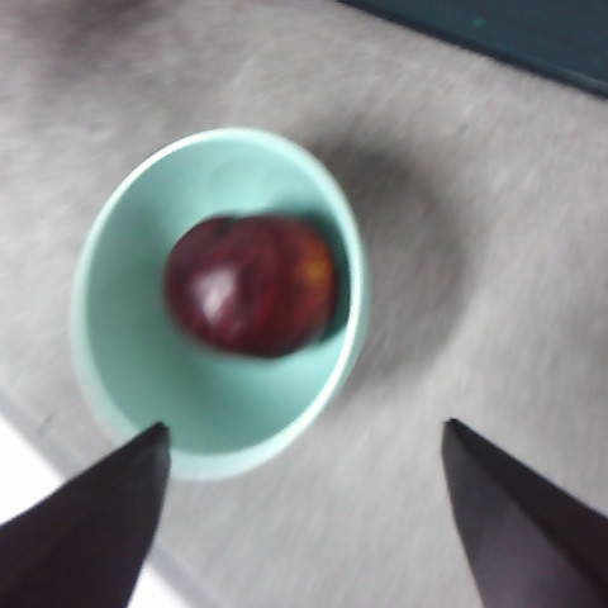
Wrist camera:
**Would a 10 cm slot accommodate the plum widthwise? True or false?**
true

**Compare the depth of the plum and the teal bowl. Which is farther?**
the teal bowl

